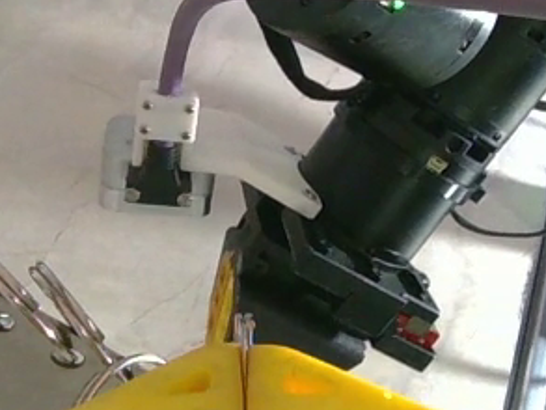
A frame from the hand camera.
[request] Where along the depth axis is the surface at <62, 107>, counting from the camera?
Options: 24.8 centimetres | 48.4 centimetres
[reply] 48.4 centimetres
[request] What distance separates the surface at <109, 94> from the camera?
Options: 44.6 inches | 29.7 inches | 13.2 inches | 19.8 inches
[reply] 19.8 inches
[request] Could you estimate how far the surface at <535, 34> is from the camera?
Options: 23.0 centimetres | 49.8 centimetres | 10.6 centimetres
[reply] 23.0 centimetres
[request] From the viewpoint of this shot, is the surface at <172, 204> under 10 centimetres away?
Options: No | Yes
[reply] No
